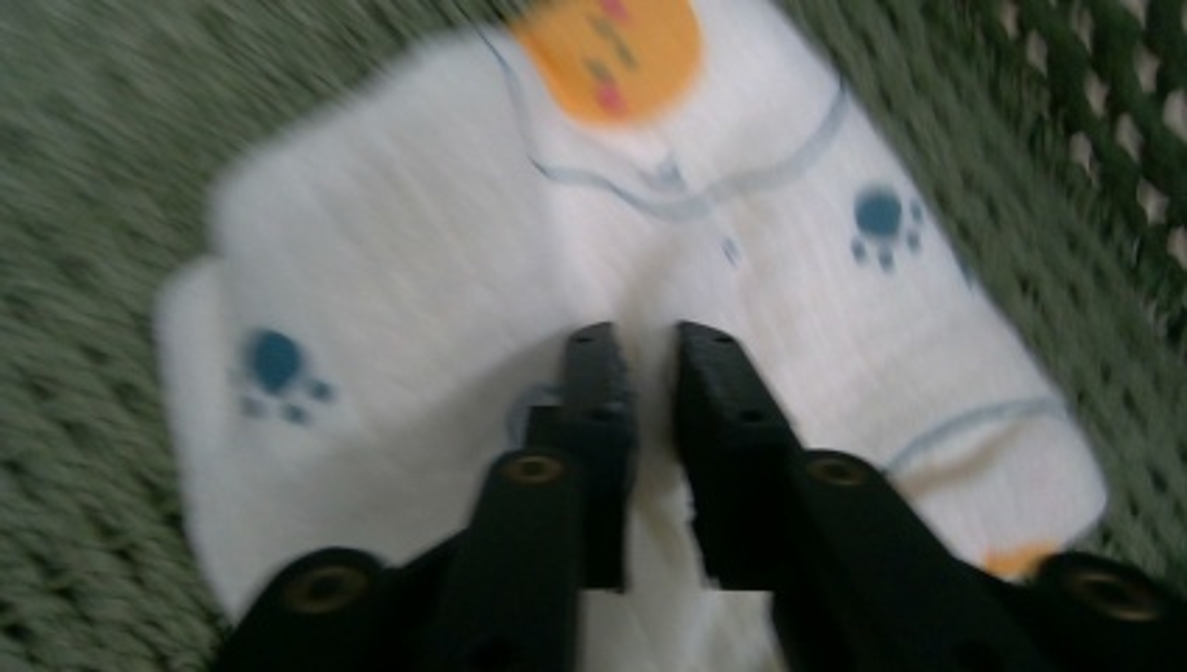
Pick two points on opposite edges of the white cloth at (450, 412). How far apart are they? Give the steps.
Physical size ~ 15.3 cm
Edges: (189, 520), (933, 215)
Apparent size = sqrt((933 - 189)**2 + (520 - 215)**2) = 804 px
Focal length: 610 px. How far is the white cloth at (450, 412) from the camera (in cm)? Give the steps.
Distance from the camera = focal length * physical size / apparent size = 610 * 15.3 / 804 = 11.6 cm
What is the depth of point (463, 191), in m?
0.117
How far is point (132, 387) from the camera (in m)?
0.113
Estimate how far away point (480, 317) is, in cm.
11.5
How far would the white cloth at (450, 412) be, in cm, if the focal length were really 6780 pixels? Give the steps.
Distance from the camera = focal length * physical size / apparent size = 6780 * 15.3 / 804 = 129.0 cm
